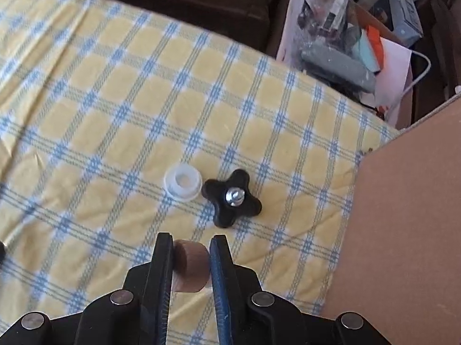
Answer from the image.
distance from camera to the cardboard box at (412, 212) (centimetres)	14.3
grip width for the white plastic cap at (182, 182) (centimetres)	2.6
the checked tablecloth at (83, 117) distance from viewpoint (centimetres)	21.0
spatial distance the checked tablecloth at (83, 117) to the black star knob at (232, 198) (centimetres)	12.4
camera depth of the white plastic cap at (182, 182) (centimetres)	20.3
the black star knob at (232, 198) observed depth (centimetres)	19.5
